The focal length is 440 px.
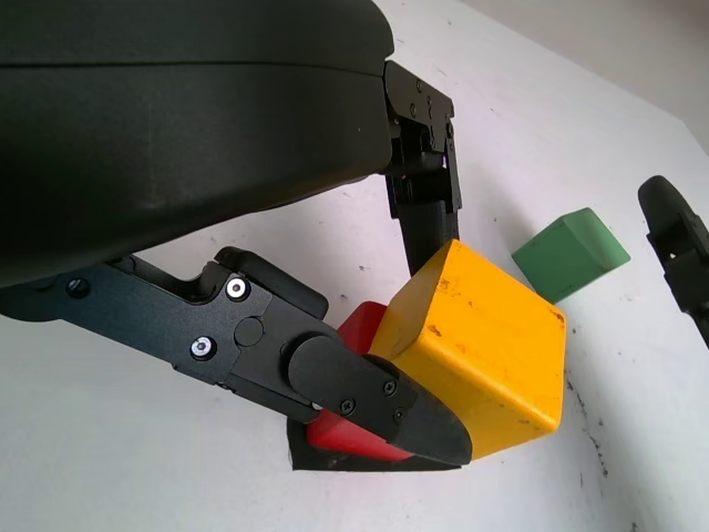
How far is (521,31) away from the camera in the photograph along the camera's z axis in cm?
58.1

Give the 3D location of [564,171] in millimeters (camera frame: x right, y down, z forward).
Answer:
(211, -91, 433)

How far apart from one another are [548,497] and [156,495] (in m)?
0.189

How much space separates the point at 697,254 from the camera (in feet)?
0.713

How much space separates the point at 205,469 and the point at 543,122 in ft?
1.531

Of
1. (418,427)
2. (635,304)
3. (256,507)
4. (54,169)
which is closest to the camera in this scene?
(54,169)

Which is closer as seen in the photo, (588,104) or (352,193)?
(352,193)

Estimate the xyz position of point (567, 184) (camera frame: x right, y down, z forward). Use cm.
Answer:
(20.9, -7.5, 42.2)

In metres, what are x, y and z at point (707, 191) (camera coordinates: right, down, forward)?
(0.511, -0.102, 0.622)

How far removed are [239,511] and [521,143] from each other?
39.0 cm

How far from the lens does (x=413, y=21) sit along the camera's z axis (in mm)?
452

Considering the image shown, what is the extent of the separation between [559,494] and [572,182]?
12.01 inches

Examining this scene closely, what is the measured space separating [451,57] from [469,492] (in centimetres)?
40.6

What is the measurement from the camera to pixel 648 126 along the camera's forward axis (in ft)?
2.125

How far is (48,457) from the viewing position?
13.7cm

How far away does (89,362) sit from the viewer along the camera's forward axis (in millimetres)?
155

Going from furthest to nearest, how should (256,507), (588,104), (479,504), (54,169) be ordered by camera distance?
(588,104)
(479,504)
(256,507)
(54,169)

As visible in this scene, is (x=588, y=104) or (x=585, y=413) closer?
(x=585, y=413)

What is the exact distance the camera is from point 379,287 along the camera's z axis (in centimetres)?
23.7

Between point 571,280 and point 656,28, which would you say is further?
point 656,28

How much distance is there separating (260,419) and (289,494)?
0.097 ft

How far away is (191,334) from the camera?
79 millimetres

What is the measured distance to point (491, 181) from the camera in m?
0.356
